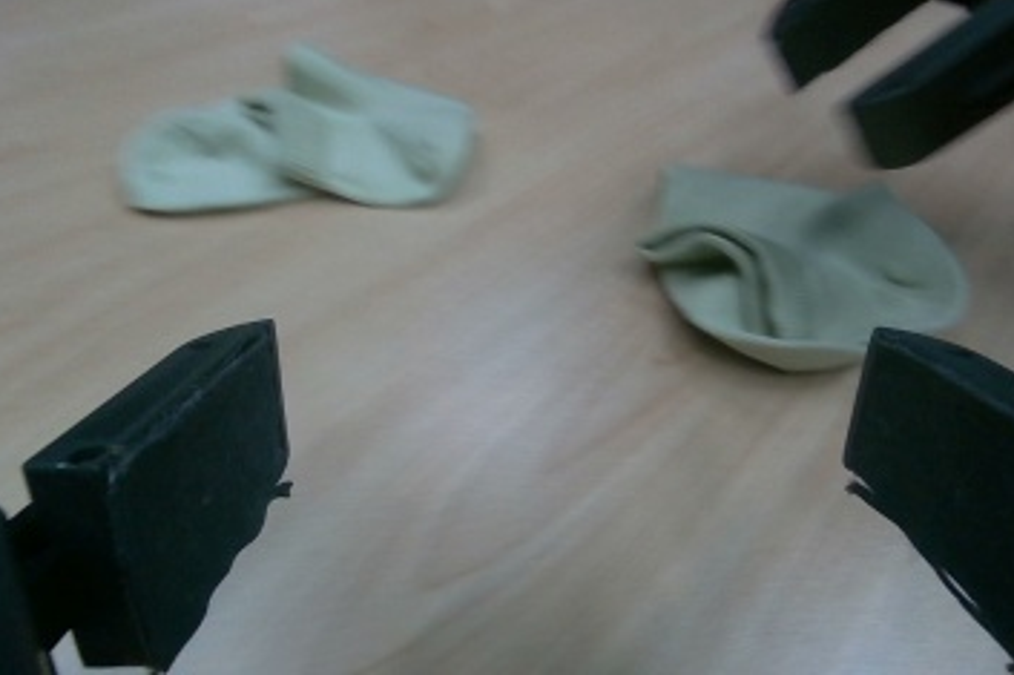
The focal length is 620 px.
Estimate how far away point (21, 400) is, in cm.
15.0
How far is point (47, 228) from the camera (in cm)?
19.2
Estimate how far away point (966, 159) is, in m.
0.265
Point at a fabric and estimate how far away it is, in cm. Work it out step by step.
Pixel: (794, 265)
Edge pixels: (648, 259), (966, 292)
Size in pixels = √((966 − 648)² + (292 − 259)²) = 320 px
Real size ≈ 10.0 cm
Distance = focal length × real size ÷ size in pixels = 620 × 10.0 ÷ 320 = 19.4 cm
